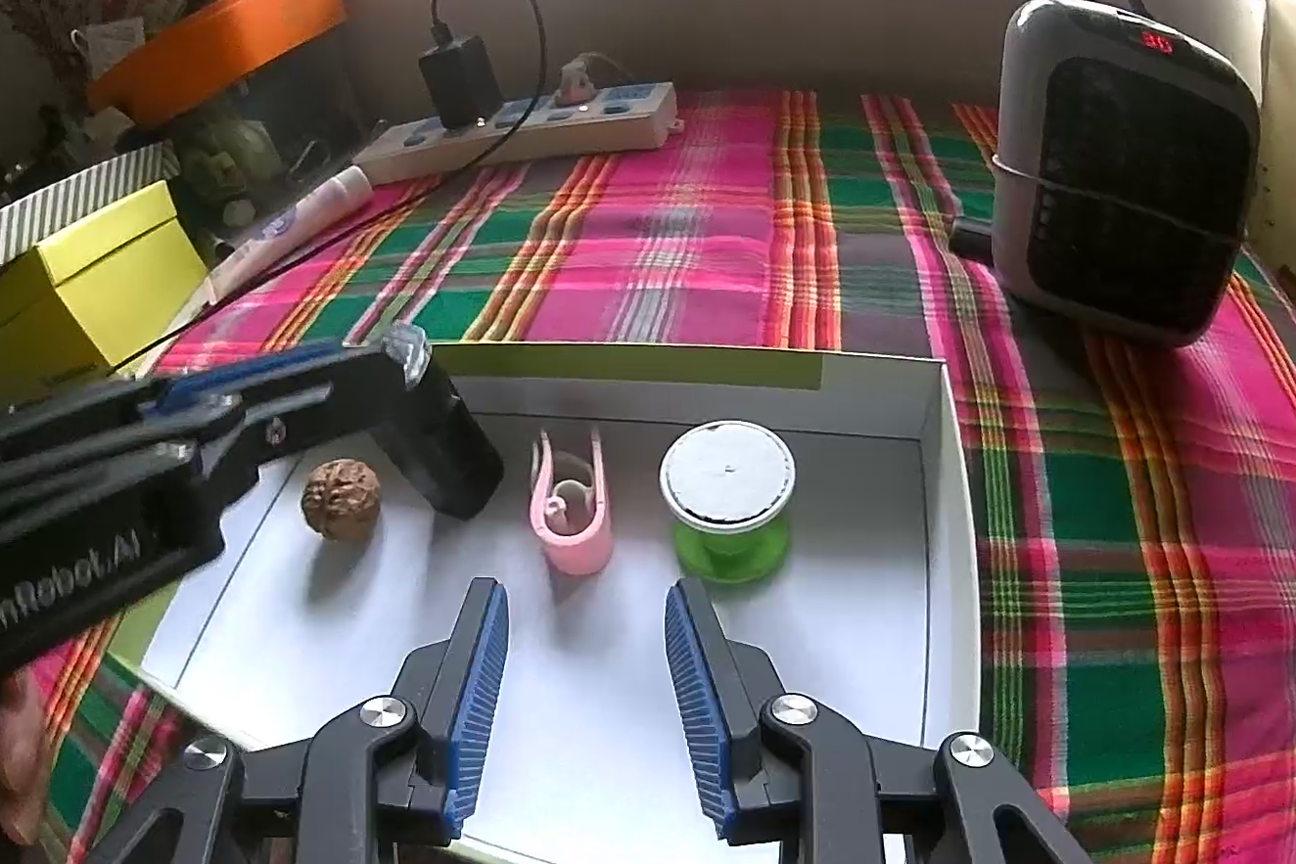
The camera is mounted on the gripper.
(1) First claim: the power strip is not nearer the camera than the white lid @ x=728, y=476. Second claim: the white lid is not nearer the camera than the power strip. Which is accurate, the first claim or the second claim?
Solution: the first claim
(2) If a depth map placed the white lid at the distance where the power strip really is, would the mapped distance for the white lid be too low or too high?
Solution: too high
